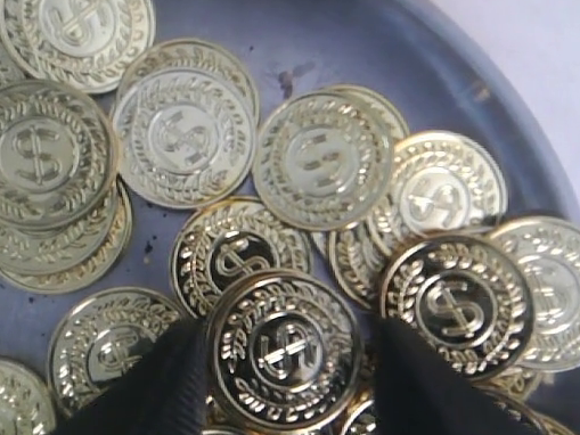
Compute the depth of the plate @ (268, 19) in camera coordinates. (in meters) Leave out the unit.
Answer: 0.137
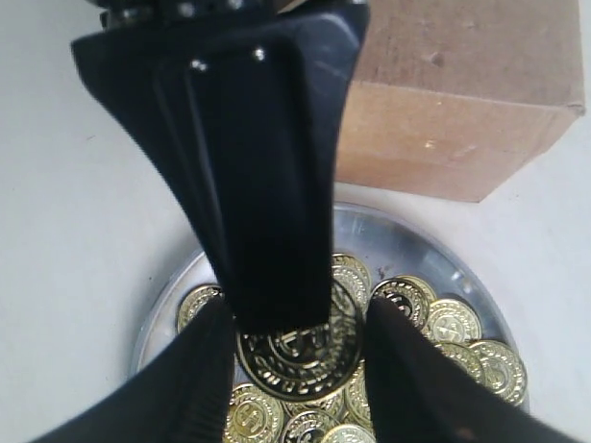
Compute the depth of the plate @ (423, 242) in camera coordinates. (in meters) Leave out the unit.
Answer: 0.277
